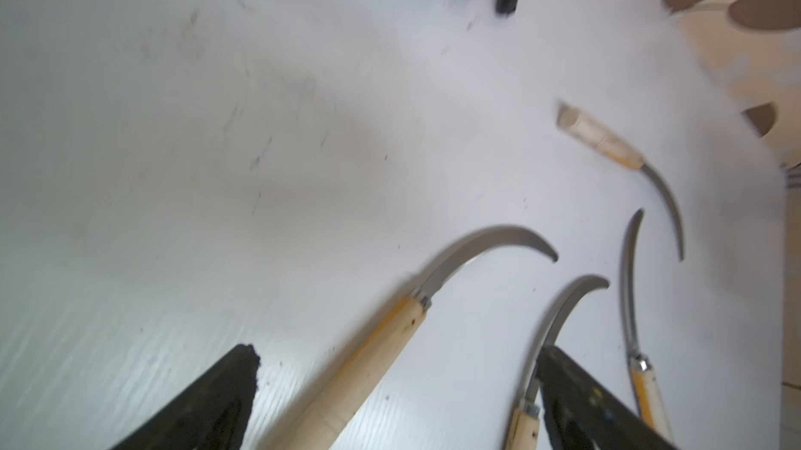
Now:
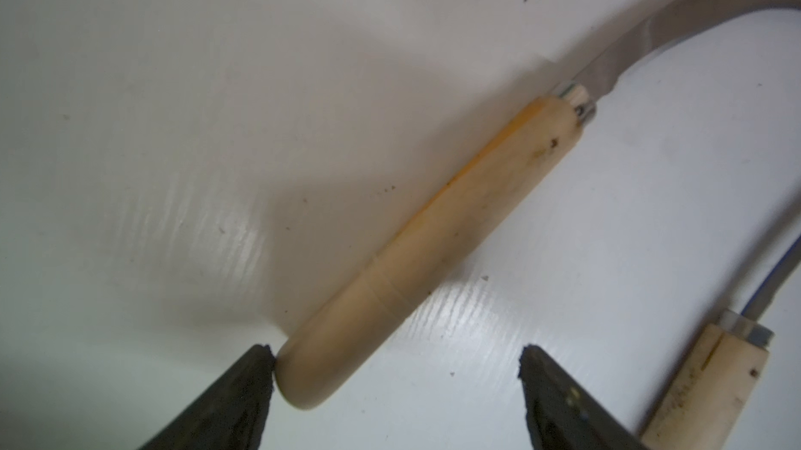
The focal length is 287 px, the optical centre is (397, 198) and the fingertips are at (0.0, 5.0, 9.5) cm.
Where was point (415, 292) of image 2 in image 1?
[346, 415]
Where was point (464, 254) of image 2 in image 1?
[373, 388]
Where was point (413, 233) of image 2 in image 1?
[345, 377]
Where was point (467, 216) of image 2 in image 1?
[373, 364]
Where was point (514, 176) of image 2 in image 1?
[395, 340]
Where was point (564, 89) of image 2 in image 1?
[416, 292]
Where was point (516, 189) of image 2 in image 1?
[397, 347]
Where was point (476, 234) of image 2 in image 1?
[378, 374]
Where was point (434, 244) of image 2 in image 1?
[356, 383]
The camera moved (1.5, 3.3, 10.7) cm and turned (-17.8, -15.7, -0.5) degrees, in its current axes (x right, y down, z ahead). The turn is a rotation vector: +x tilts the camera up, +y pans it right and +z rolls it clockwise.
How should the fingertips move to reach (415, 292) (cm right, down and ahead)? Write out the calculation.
In image 1: (346, 415)
Lens distortion: small, but non-square pixels can throw off triangulation
Depth ≈ 9.8 cm
Right of the camera ≈ 0.6 cm
Down from the camera ≈ 3.0 cm
From the fingertips = (right, down, depth) - fingertips = (0.6, 3.0, 9.8) - (0.0, 5.0, 9.5) = (0.6, -2.0, 0.3) cm
Between the fingers? maybe
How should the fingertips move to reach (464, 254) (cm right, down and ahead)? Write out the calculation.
In image 1: (373, 388)
Lens distortion: small, but non-square pixels can throw off triangulation
Depth ≈ 10.0 cm
Right of the camera = (x - centre x) · depth / focal length = (464 - 397) · 10.0 / 287 = 2.3 cm
Down from the camera = (y - centre y) · depth / focal length = (254 - 198) · 10.0 / 287 = 2.0 cm
From the fingertips = (right, down, depth) - fingertips = (2.3, 2.0, 10.0) - (0.0, 5.0, 9.5) = (2.3, -3.0, 0.5) cm
Between the fingers? no
